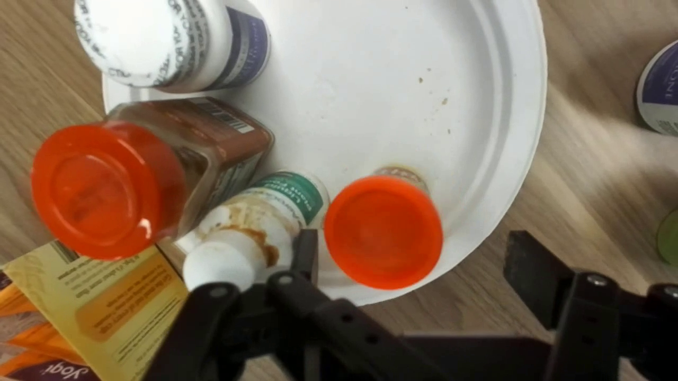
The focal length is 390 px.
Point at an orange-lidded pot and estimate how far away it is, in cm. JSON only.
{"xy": [382, 220], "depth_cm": 16.6}
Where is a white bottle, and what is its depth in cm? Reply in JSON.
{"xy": [243, 236], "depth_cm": 13.9}
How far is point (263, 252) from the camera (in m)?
0.141
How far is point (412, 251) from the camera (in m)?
0.167
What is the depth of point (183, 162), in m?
0.133
